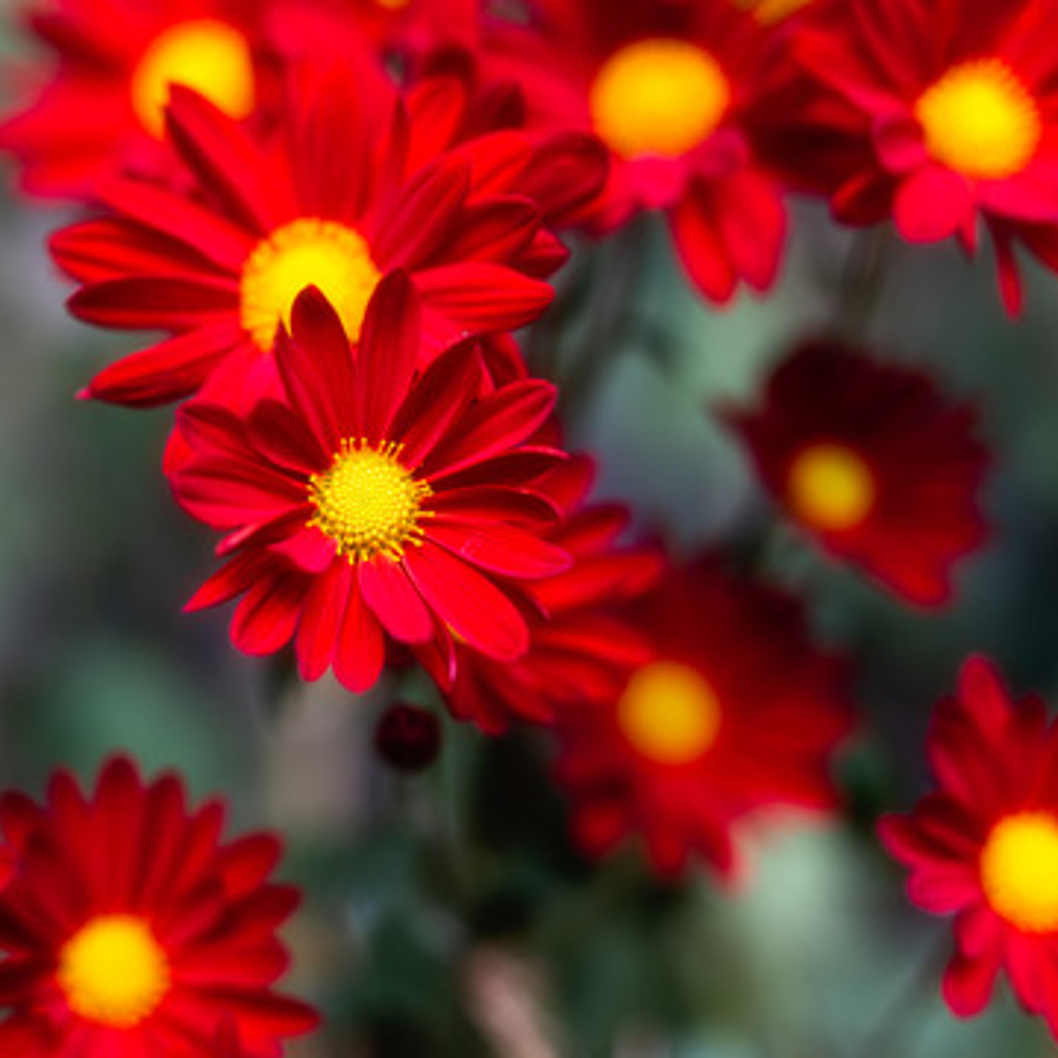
Tell me the actual length of the red chrysanthemum located at <307, 236>. Measure in inches. -> 2.1 in
